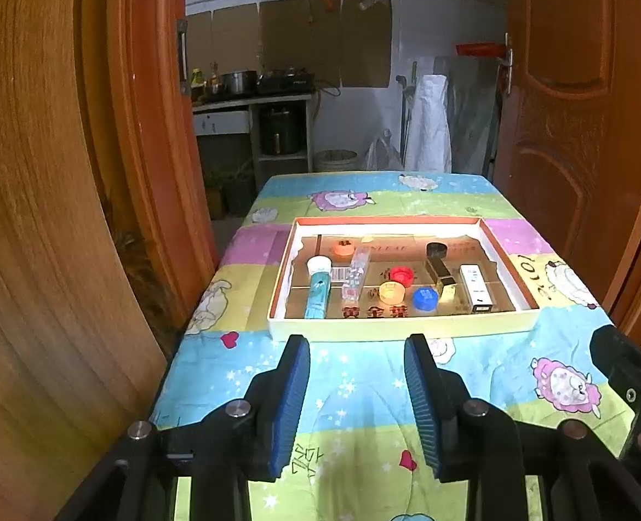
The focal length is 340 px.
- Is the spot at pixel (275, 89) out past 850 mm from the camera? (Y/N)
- Y
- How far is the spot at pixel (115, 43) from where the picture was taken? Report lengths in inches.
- I'd say 9.0 in.
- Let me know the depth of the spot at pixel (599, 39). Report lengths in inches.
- 18.0 in from the camera.
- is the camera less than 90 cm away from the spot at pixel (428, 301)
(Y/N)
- Y
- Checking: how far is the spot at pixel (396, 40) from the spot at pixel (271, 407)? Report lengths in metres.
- Best guess: 2.429 m.
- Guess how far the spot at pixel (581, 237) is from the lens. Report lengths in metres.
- That's 0.682 m.
